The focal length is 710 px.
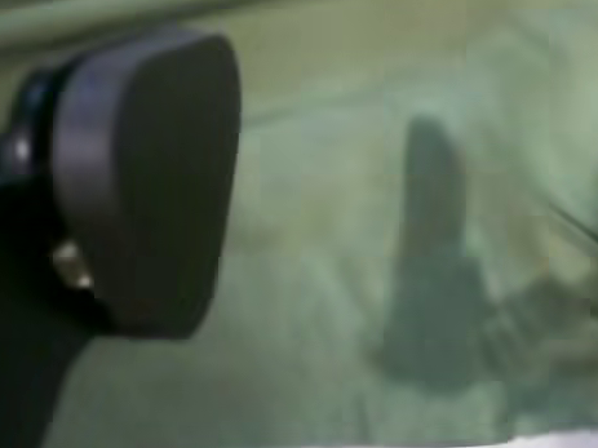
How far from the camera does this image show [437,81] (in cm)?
24.5

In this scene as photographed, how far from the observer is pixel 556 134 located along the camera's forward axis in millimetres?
229

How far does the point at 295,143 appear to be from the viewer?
0.275 metres

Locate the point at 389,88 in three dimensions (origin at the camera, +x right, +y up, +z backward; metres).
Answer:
(0.033, 0.049, -0.254)

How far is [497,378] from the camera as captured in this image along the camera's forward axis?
258 millimetres

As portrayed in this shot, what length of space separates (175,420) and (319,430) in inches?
2.60

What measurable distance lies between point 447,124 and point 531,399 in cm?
10.5

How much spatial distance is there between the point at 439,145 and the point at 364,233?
4.5cm

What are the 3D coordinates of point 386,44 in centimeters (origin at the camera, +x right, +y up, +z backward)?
(3.1, 6.5, -25.1)

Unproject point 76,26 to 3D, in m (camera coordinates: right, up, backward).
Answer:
(-0.088, 0.082, -0.313)

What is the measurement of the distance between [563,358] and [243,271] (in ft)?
0.420

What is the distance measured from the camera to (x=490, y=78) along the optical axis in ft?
0.774

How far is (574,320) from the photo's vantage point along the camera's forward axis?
0.786ft

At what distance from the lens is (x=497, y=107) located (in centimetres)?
23.7

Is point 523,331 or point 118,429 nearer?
point 523,331

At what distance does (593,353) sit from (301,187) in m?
0.123

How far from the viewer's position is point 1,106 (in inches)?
13.33

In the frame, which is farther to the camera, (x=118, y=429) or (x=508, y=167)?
(x=118, y=429)

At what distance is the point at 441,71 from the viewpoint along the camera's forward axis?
0.244 m

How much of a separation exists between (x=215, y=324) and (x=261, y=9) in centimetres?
12.7
